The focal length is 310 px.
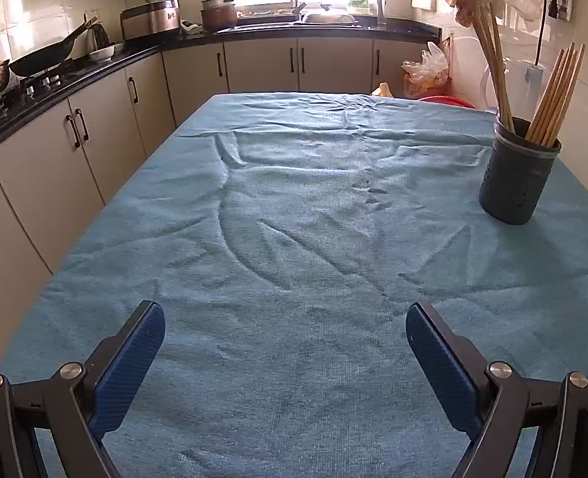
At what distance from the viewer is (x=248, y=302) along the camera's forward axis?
23.3 cm

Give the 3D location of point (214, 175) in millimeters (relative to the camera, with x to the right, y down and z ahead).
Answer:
(-97, -76, 367)

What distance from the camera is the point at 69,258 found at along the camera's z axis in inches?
10.17

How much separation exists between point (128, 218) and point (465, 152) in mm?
467

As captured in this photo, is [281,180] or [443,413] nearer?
[443,413]

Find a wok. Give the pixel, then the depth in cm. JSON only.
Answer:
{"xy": [44, 58], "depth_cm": 78.2}

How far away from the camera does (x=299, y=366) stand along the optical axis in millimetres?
194

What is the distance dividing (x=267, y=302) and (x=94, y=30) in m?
1.92

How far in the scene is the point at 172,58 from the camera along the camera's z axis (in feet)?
4.48

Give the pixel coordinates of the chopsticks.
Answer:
(553, 95)

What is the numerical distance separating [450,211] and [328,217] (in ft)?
0.45

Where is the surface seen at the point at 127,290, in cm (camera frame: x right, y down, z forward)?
(-14.1, 4.5, 23.6)

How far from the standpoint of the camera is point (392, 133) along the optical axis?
44.6 cm

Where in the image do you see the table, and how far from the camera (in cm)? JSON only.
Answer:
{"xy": [288, 233], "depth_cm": 29.0}

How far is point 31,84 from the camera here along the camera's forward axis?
737mm

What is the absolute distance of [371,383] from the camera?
181 mm

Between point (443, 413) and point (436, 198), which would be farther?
point (436, 198)

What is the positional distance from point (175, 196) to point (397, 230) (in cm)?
24.3

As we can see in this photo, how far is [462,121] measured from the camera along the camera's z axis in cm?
51.2

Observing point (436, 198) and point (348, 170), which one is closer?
point (436, 198)
